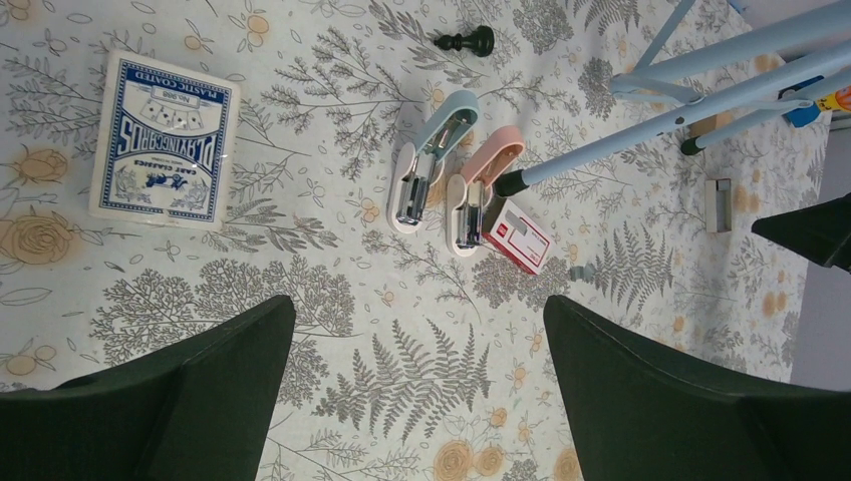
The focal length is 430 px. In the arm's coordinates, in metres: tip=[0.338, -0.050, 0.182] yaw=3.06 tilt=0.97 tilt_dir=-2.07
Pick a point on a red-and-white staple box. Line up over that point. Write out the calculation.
Red-and-white staple box: pixel (518, 235)
Where the gripper would land: (298, 268)
Gap right in the image ≈ 0.182 m
Gap up in the image ≈ 0.023 m
Image right, in the arm's axes = (cos(yaw), sin(yaw)) = (cos(3.06), sin(3.06)) = (-0.997, 0.082)
Image up, in the arm's axes = (-sin(yaw), cos(yaw)) = (-0.082, -0.997)
Move = gap right · image right + gap up · image up = 0.182 · (-0.997, 0.082) + 0.023 · (-0.082, -0.997) = (-0.183, -0.008) m
Goal = tip + move = (0.338, -0.050) + (-0.183, -0.008) = (0.155, -0.058) m
Length of the move = √((-0.183)² + (-0.008)²) = 0.183 m
Lined up to begin with (within 0.02 m)? 0.183 ≥ 0.02, so no
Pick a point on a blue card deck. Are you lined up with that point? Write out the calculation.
Blue card deck: pixel (166, 140)
Where the gripper would land: (298, 268)
Gap right in the image ≈ -0.078 m
Gap up in the image ≈ 0.076 m
Image right, in the arm's axes = (cos(yaw), sin(yaw)) = (cos(3.06), sin(3.06)) = (-0.997, 0.082)
Image up, in the arm's axes = (-sin(yaw), cos(yaw)) = (-0.082, -0.997)
Move = gap right · image right + gap up · image up = -0.078 · (-0.997, 0.082) + 0.076 · (-0.082, -0.997) = (0.072, -0.082) m
Goal = tip + move = (0.338, -0.050) + (0.072, -0.082) = (0.410, -0.132) m
Length of the move = √(0.072² + (-0.082)²) = 0.109 m
Lined up (within 0.02 m)? 0.109 ≥ 0.02, so no
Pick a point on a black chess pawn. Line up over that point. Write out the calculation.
Black chess pawn: pixel (467, 41)
Where the gripper would land: (298, 268)
Gap right in the image ≈ 0.130 m
Gap up in the image ≈ 0.179 m
Image right, in the arm's axes = (cos(yaw), sin(yaw)) = (cos(3.06), sin(3.06)) = (-0.997, 0.082)
Image up, in the arm's axes = (-sin(yaw), cos(yaw)) = (-0.082, -0.997)
Move = gap right · image right + gap up · image up = 0.130 · (-0.997, 0.082) + 0.179 · (-0.082, -0.997) = (-0.144, -0.168) m
Goal = tip + move = (0.338, -0.050) + (-0.144, -0.168) = (0.194, -0.218) m
Length of the move = √((-0.144)² + (-0.168)²) = 0.221 m
Lined up to begin with (within 0.02 m)? 0.221 ≥ 0.02, so no
